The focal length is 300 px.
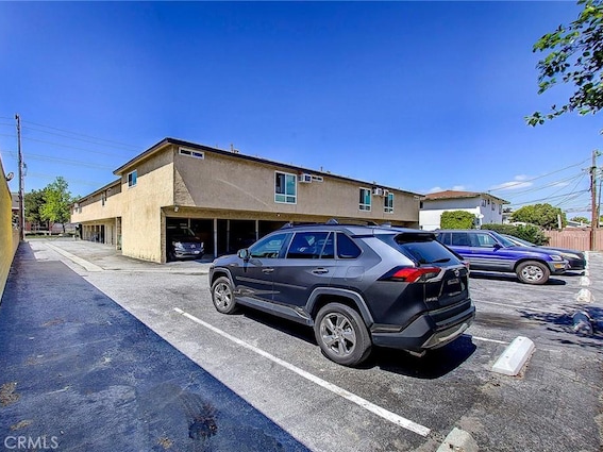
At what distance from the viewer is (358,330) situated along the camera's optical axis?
12.2 feet

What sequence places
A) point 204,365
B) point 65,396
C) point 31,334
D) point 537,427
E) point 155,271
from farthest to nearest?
point 155,271
point 31,334
point 204,365
point 65,396
point 537,427

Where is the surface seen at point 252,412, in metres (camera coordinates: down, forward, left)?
(1.78, 2.91, 0.47)

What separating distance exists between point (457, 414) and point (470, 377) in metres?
0.93

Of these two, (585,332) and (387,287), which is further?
(585,332)

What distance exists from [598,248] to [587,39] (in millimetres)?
29727

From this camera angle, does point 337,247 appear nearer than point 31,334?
Yes

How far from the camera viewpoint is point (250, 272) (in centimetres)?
548

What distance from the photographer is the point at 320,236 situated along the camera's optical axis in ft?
15.0

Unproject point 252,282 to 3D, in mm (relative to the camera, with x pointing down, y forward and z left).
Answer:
(1000, 5411, 867)

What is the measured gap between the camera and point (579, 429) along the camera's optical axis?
268 cm

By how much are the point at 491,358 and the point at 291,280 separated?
9.82 ft

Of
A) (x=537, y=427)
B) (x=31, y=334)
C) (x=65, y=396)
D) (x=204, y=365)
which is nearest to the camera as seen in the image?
(x=537, y=427)

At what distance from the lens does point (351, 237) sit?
4.14 meters

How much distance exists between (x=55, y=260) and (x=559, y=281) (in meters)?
22.7

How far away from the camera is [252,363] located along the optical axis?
396cm

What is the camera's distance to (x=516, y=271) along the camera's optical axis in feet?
33.0

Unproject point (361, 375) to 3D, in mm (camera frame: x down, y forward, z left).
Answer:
(1803, 3642, -720)

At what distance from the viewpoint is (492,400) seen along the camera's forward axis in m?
3.13

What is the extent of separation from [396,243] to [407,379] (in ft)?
5.31

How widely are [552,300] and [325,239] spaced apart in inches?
274

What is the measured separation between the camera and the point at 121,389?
3328mm

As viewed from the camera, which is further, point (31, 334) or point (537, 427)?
point (31, 334)
